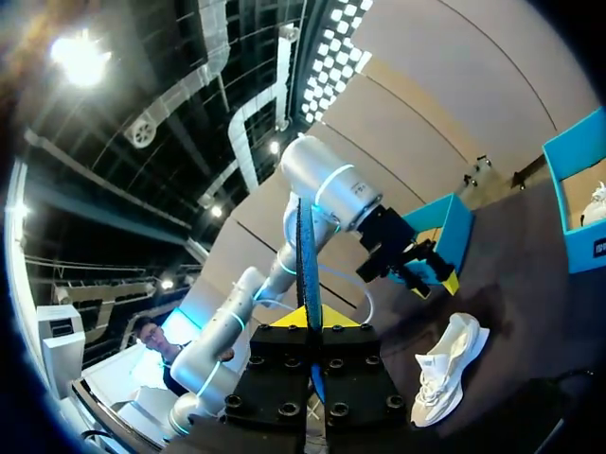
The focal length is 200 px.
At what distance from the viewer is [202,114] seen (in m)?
3.773

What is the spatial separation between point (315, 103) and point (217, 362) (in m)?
6.193

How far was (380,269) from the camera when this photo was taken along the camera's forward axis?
299 millimetres

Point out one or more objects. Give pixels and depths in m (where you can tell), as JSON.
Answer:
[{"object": "shoe", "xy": [451, 369], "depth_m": 0.252}, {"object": "insole", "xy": [304, 255]}]

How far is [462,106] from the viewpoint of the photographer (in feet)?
4.707

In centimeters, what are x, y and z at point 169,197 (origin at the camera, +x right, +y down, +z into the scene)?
(-427.0, -103.4, 460.9)

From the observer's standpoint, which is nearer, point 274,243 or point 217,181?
point 274,243

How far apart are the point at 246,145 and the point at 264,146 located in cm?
85.1

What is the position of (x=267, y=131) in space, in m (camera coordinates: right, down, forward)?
(-1.680, -3.458, 6.084)

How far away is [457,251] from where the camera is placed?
54.6 cm

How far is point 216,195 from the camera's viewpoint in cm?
622.2

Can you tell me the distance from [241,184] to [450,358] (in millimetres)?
7077

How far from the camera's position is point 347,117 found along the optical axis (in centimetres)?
191.3

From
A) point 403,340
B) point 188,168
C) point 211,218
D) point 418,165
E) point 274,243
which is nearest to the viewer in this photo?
point 403,340

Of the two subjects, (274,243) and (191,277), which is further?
(191,277)

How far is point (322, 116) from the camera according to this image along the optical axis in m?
1.947

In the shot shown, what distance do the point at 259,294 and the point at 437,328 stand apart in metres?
0.553

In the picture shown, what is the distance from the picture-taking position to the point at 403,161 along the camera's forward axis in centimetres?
196.5
